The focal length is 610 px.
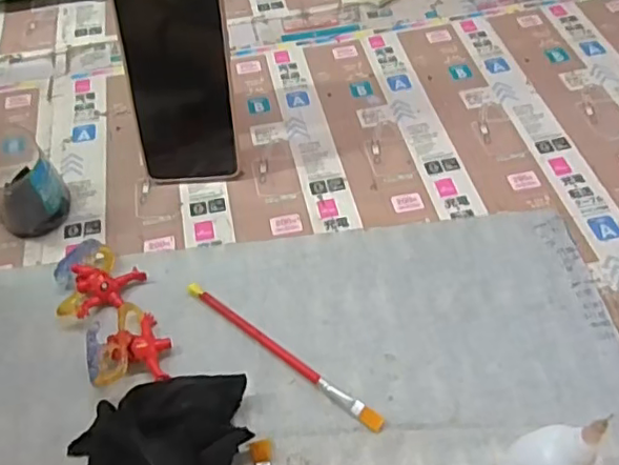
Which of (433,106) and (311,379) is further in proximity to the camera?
(433,106)

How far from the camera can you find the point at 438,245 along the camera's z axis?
456 millimetres

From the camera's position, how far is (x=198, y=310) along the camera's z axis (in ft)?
1.394

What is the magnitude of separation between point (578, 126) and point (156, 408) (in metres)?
0.399

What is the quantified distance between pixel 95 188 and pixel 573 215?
0.371m

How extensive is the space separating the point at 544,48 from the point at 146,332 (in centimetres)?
44.5

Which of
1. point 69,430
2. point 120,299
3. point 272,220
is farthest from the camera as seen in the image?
point 272,220

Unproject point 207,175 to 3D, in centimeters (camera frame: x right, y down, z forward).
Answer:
(-8.5, -4.8, 50.5)

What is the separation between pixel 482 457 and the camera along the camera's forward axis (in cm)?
37.1

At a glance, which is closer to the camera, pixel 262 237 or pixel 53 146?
pixel 262 237

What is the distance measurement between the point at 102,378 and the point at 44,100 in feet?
0.965

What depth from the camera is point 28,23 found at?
612 mm

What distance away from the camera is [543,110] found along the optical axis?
53.0 cm

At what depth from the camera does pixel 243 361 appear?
0.404 m

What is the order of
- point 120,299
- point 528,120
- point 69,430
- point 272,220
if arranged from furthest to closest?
point 528,120 → point 272,220 → point 120,299 → point 69,430

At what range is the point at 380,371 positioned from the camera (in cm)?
40.1

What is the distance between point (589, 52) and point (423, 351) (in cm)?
35.2

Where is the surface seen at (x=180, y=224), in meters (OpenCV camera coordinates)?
(-0.099, -0.007, 0.470)

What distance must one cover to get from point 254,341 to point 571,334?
206 millimetres

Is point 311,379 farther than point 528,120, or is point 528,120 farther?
point 528,120

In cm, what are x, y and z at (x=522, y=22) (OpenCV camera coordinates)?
(21.4, -21.1, 60.4)

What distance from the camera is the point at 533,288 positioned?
435mm

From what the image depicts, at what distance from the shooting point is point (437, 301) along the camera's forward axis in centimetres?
43.1
